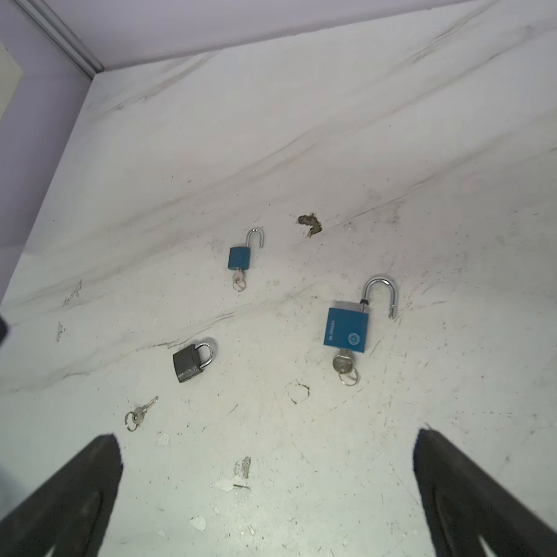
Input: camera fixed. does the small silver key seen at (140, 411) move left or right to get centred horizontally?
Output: right
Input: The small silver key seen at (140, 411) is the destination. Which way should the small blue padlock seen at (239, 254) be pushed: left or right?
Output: left
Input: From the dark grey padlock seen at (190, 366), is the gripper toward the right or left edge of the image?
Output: right
